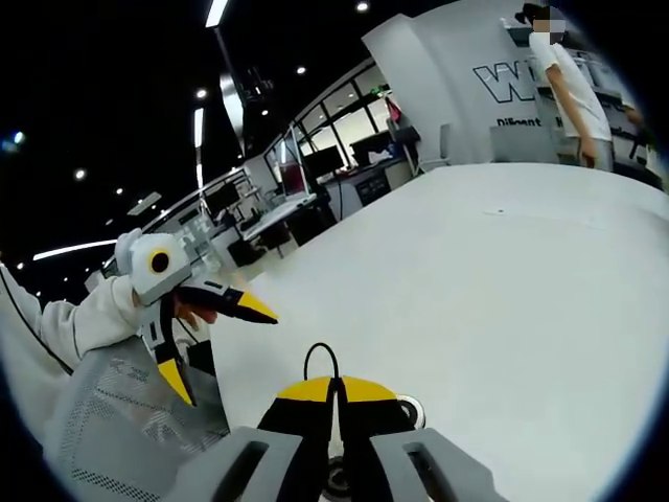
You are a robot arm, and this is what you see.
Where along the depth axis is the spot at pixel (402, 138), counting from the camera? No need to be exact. 1951 millimetres
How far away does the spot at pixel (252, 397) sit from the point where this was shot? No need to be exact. 223 millimetres
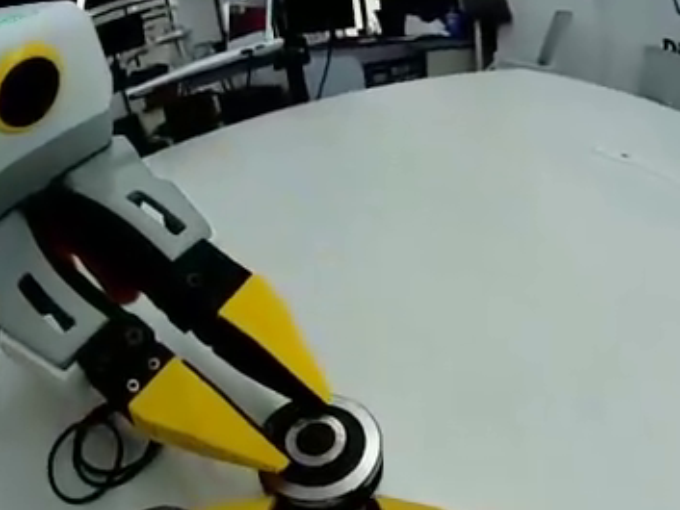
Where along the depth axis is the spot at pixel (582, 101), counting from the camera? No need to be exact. 527 millimetres
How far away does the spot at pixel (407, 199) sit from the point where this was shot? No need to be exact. 287 millimetres
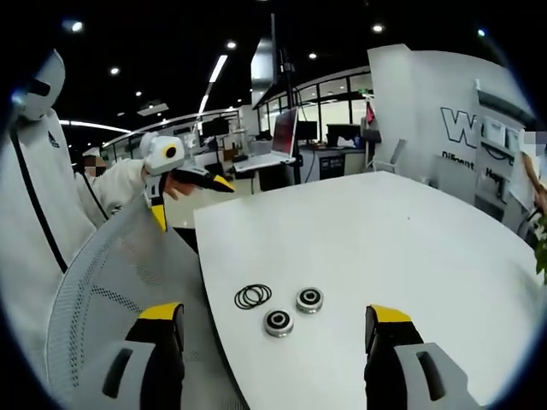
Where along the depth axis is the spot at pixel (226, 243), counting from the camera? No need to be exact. 412 millimetres
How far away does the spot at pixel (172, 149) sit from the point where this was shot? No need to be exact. 273 millimetres
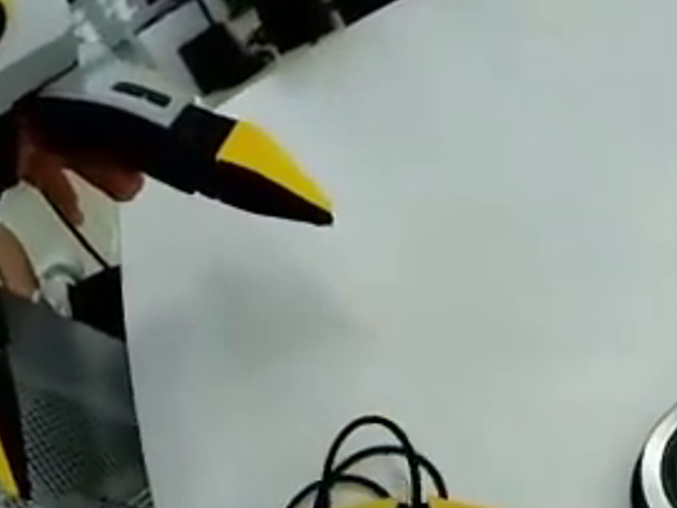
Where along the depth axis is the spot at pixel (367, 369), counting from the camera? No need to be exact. 185 millimetres
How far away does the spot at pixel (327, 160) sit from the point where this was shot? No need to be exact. 316 millimetres
